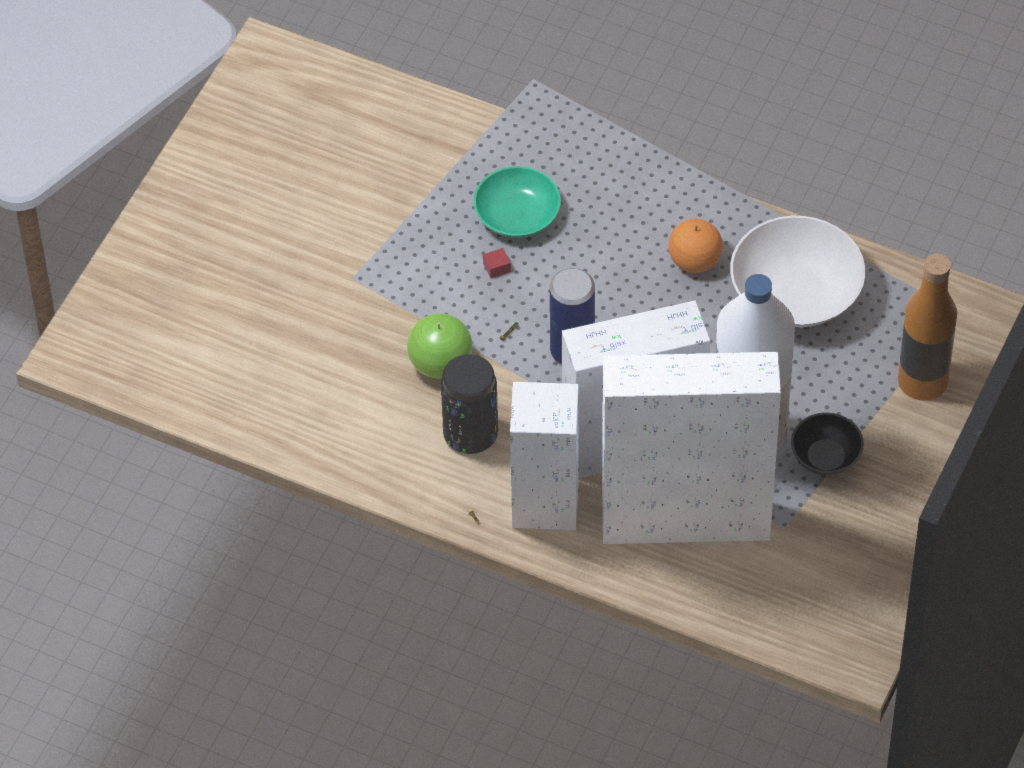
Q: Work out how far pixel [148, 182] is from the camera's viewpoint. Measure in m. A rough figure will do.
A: ~5.0 m
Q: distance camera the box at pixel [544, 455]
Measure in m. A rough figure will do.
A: ~4.6 m
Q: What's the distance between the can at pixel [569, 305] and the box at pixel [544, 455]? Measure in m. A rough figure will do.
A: ~0.2 m
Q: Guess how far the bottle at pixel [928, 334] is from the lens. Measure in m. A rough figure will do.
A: ~4.7 m
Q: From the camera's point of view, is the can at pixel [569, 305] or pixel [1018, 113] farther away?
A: Pixel [1018, 113]
